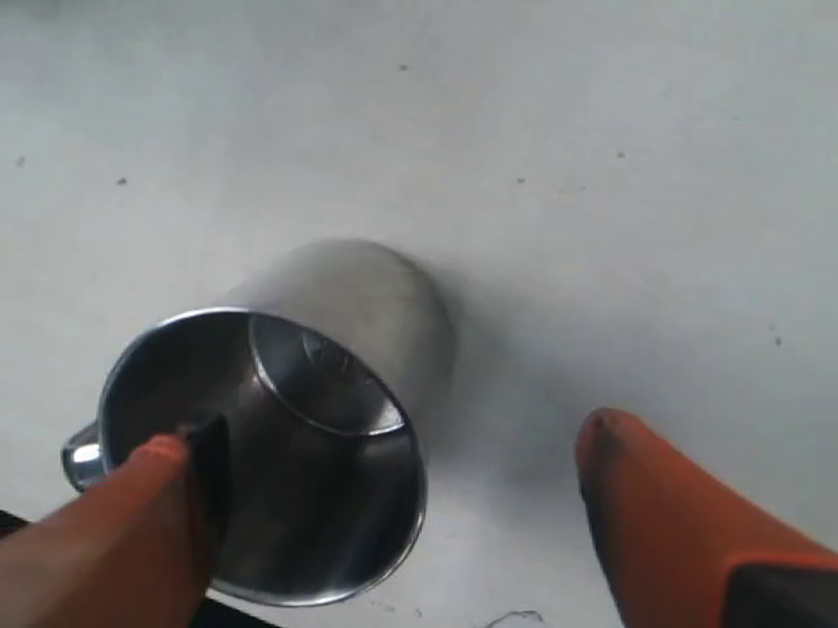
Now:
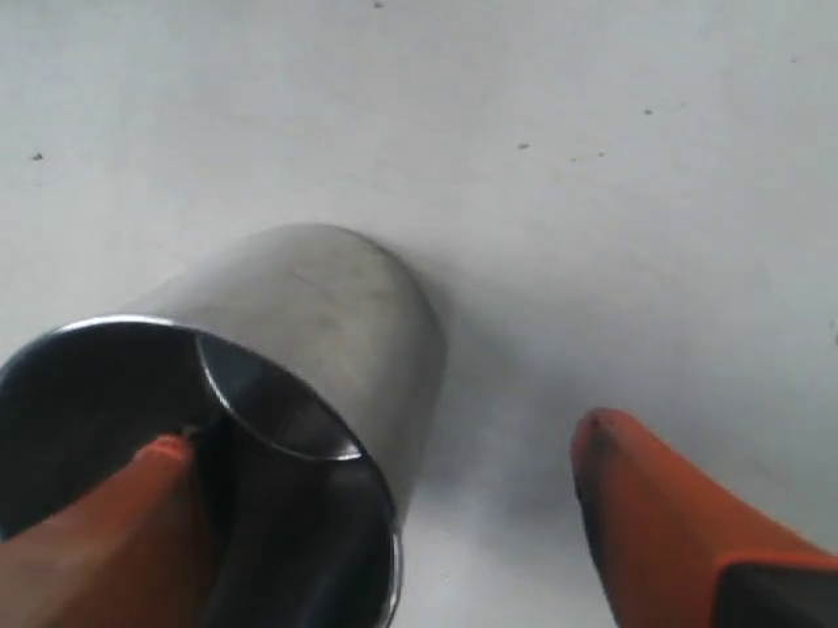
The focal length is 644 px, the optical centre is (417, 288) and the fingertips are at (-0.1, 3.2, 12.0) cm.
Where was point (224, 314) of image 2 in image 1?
[287, 304]
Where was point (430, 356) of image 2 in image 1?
[444, 350]
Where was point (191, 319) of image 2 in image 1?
[263, 307]
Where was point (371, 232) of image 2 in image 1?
[397, 246]
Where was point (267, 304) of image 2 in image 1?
[323, 299]
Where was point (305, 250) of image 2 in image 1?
[347, 258]
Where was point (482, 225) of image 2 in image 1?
[488, 243]
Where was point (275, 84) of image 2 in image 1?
[323, 123]
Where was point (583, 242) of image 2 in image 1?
[569, 259]
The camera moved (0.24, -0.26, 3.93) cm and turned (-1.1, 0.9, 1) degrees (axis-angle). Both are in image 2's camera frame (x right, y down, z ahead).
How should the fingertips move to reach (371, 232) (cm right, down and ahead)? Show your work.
Same point in image 1: (397, 246)
Lens distortion: small
With the camera's turn undone = (397, 246) rotated by (1.1, -0.9, -1) degrees = (386, 234)
Parallax in x = 386 - 371 = 15 px
Pixels from centre = 386 - 417 = -31 px
Depth = (focal length · move right - pixels from centre · move ahead) / parallax = (644 · 0.24 - (-31) · 3.93) / 15 = (154.56 - (-121.83)) / 15 = 276.39 / 15 = 18.4 cm
Right of the camera = (x - centre x) · depth / focal length = (371 - 417) · 18.4 / 644 = -1.3 cm
Down from the camera = (y - centre y) · depth / focal length = (232 - 288) · 18.4 / 644 = -1.6 cm
From the fingertips = (right, down, depth) - fingertips = (-1.3, -1.6, 18.4) - (-0.1, 3.2, 12.0) = (-1.2, -4.8, 6.4) cm
Between the fingers? no
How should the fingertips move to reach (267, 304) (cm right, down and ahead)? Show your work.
Same point in image 1: (323, 299)
Lens distortion: small
With the camera's turn undone = (323, 299) rotated by (1.1, -0.9, -1) degrees = (313, 288)
Parallax in x = 313 - 267 = 46 px
Pixels from centre = 313 - 417 = -104 px
Depth = (focal length · move right - pixels from centre · move ahead) / parallax = (644 · 0.24 - (-104) · 3.93) / 46 = (154.56 - (-408.72)) / 46 = 563.28 / 46 = 12.2 cm
Right of the camera = (x - centre x) · depth / focal length = (267 - 417) · 12.2 / 644 = -2.8 cm
Down from the camera = (y - centre y) · depth / focal length = (304 - 288) · 12.2 / 644 = 0.3 cm
From the fingertips = (right, down, depth) - fingertips = (-2.8, 0.3, 12.2) - (-0.1, 3.2, 12.0) = (-2.7, -2.9, 0.2) cm
Between the fingers? no
